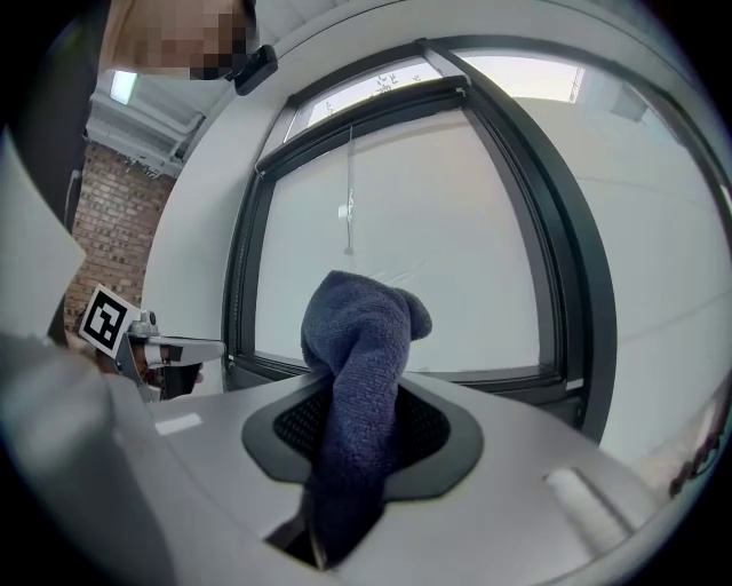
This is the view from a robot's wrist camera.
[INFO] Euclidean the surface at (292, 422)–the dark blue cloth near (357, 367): 0.039 m
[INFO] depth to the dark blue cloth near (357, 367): 0.080 m
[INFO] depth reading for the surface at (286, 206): 0.582 m
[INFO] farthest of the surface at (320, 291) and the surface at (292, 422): the surface at (320, 291)
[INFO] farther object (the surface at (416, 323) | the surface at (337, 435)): the surface at (416, 323)
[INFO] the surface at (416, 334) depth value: 0.104 m
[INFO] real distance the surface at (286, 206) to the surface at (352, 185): 0.287 m
